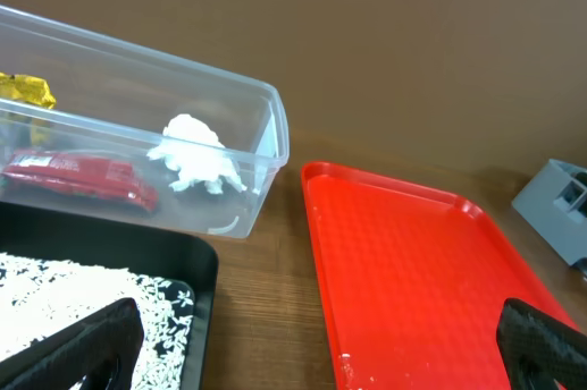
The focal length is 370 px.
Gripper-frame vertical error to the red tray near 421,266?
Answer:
Move 19.3 centimeters down.
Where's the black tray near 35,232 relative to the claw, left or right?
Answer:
It's left for the black tray near 35,232.
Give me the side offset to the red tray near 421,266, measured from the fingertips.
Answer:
It's 11.1 centimeters right.
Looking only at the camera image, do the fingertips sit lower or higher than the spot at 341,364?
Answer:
In the camera image, the fingertips appear higher than the spot at 341,364.
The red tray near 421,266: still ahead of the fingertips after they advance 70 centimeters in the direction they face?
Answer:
Nope
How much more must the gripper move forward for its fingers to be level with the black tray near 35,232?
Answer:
13.9 centimeters or so.
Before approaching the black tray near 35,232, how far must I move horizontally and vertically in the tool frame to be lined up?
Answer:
Go 19.7 centimeters left and 6.6 centimeters down.
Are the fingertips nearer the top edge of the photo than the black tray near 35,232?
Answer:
Nope.
